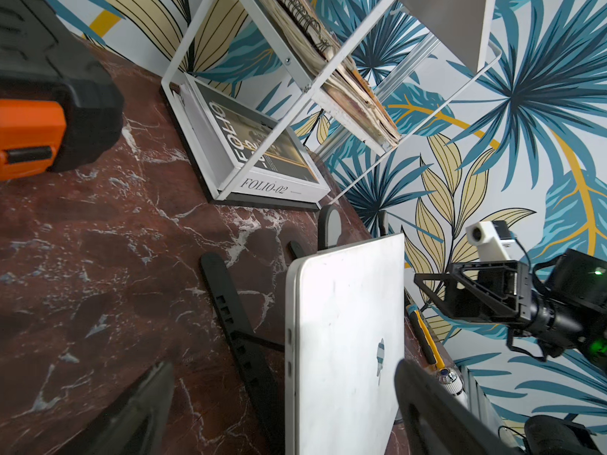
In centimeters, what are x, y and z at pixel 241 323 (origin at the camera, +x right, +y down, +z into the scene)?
(-6.0, 8.6, 24.0)

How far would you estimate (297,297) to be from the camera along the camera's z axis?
11.8 centimetres

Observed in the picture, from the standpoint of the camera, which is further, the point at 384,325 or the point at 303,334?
the point at 384,325

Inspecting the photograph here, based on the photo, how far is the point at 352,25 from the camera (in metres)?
0.58

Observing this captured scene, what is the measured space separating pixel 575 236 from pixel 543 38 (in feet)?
1.44

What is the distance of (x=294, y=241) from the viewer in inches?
16.02

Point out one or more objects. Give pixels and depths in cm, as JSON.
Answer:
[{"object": "black stand", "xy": [234, 326], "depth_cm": 23.1}]

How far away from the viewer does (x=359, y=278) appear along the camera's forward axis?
0.639 ft

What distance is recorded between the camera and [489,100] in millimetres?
701

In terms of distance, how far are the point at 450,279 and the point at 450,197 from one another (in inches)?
15.20

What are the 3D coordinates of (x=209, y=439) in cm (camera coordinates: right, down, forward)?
(-6.5, 13.7, 17.2)

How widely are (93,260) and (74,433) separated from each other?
100mm

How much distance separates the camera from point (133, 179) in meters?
0.24

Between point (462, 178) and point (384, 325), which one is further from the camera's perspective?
point (462, 178)

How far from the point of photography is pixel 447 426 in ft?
0.23

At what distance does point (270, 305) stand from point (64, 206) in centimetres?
20.7

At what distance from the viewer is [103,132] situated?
0.599 ft

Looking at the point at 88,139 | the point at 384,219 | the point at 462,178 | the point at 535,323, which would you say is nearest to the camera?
the point at 88,139
